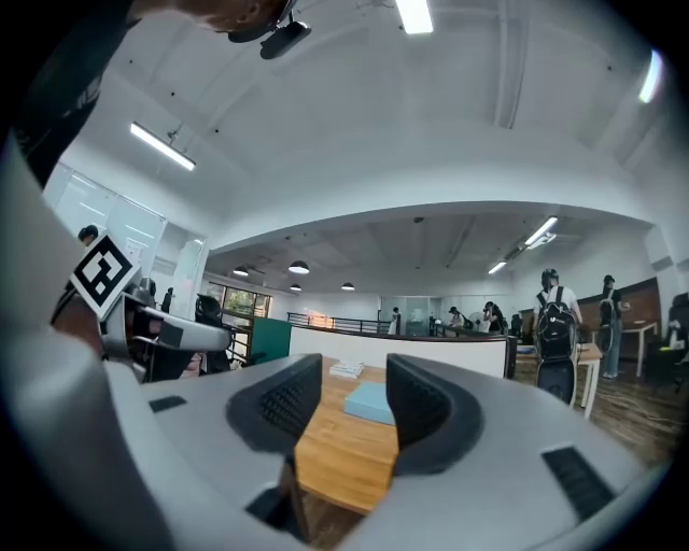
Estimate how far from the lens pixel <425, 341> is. 103.4 cm
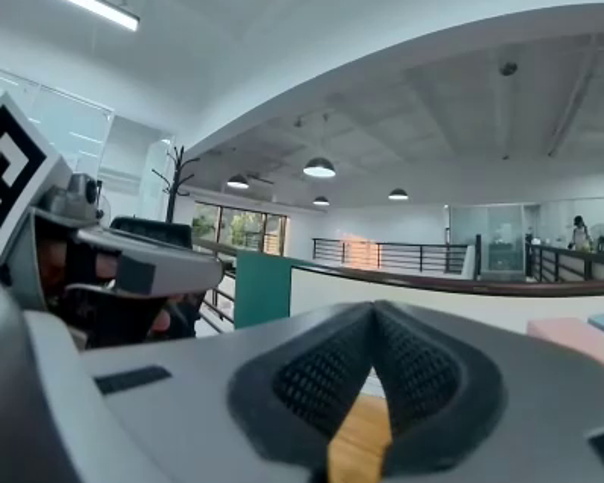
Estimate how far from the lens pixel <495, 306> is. 54.9 cm
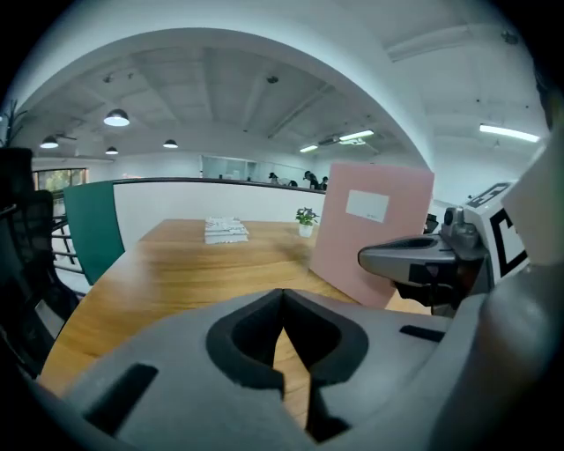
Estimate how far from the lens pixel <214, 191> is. 68.7 cm
